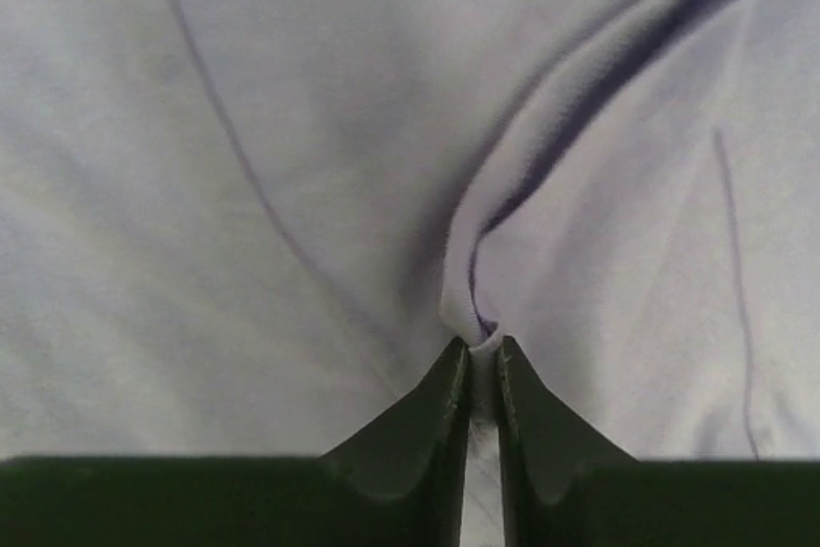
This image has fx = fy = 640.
To be level with the t-shirt at (310, 126), the gripper must still advance 3.0 centimetres.
